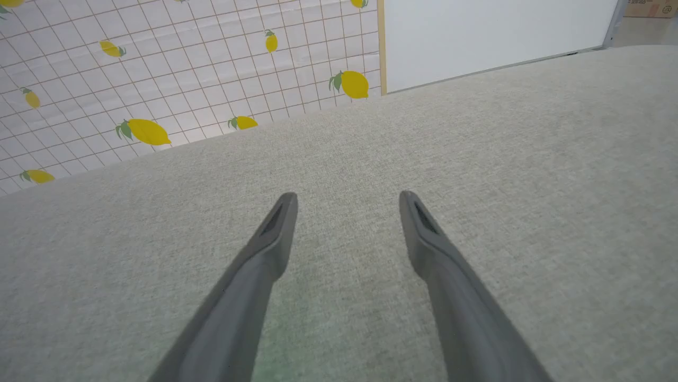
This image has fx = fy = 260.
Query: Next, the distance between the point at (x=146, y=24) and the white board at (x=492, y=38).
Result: It comes to 1.150 meters.
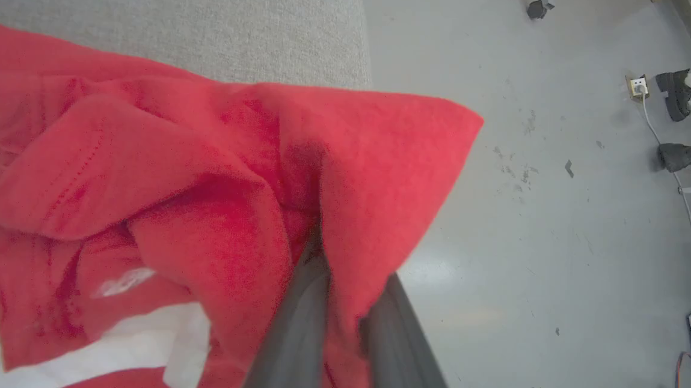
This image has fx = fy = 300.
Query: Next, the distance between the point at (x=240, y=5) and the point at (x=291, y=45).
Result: It comes to 0.038 meters.
